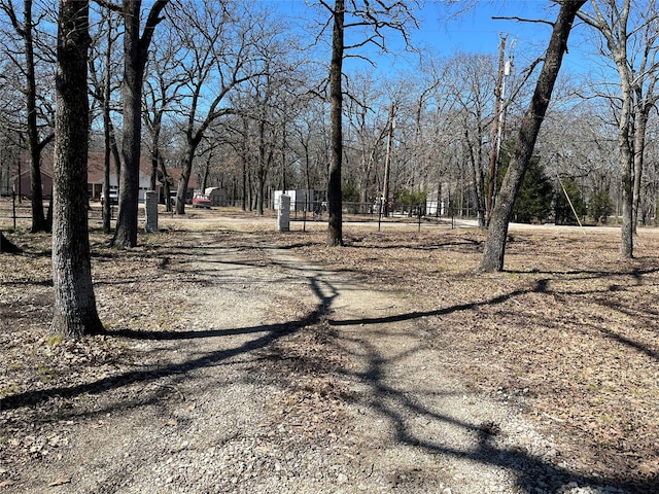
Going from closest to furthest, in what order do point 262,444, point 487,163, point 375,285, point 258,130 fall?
point 262,444 < point 375,285 < point 258,130 < point 487,163

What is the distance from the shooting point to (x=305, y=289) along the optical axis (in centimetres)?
830

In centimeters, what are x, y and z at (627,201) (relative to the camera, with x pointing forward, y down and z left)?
(1316, -123, -799)

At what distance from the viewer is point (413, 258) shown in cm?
1256

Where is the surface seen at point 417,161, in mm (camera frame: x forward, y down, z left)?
(50688, -8871, -9083)

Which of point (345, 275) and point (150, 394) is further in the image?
point (345, 275)

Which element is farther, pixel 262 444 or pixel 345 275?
pixel 345 275

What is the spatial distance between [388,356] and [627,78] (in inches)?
510

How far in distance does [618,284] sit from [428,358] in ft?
20.4

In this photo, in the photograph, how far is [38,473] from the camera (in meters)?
2.88

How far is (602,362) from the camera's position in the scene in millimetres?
5000

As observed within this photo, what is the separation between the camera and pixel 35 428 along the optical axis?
11.0ft

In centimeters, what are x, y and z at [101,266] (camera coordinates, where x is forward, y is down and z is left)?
(973, 38, 452)

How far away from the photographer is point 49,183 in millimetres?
71312

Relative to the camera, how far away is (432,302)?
24.9ft

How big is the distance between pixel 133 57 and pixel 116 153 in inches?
477

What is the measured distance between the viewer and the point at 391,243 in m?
16.4

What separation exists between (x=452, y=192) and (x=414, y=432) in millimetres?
52551

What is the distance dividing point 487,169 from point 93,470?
4321 centimetres

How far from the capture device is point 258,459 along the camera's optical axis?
308cm

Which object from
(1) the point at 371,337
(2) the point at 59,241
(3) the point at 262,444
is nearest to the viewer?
(3) the point at 262,444

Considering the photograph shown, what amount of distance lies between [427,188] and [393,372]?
5056 centimetres
